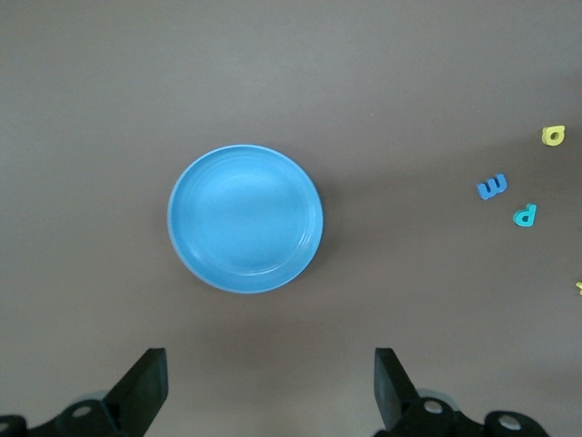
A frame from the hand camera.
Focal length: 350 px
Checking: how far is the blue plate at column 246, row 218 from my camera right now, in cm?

47.0 cm

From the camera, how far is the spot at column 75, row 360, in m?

0.521 m

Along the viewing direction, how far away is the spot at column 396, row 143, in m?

0.456 m

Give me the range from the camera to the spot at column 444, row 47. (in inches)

16.8 in

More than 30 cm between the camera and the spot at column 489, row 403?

yes

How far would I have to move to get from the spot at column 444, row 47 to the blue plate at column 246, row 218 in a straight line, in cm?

32.6 cm

